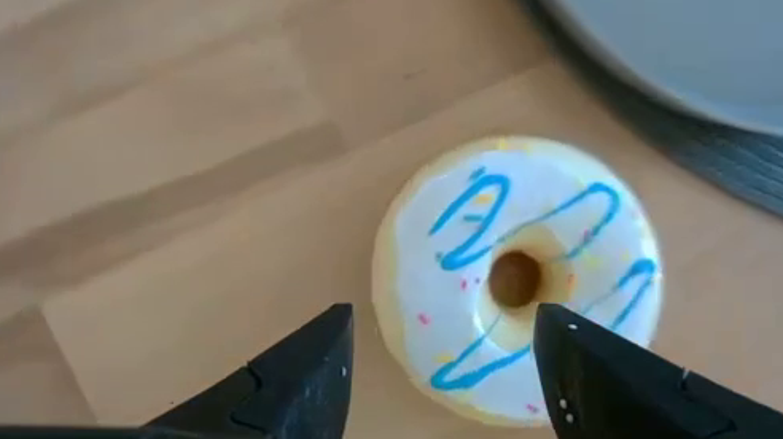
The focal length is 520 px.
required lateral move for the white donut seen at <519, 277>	Right
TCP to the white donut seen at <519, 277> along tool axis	4.7 cm
